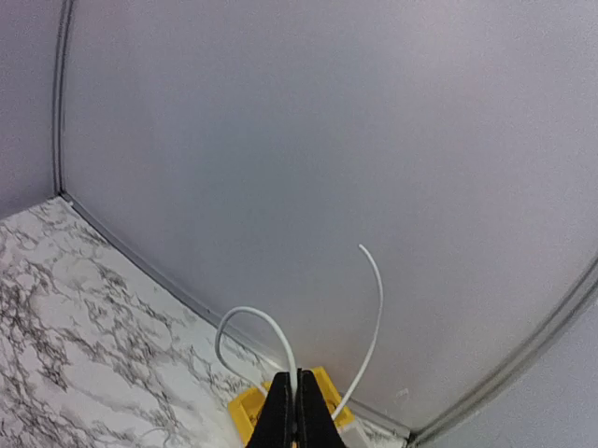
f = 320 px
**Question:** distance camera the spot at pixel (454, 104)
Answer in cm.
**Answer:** 34.2 cm.

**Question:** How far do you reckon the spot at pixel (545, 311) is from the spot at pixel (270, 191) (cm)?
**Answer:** 47.1 cm.

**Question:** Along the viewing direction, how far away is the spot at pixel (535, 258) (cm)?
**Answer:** 35.1 cm.

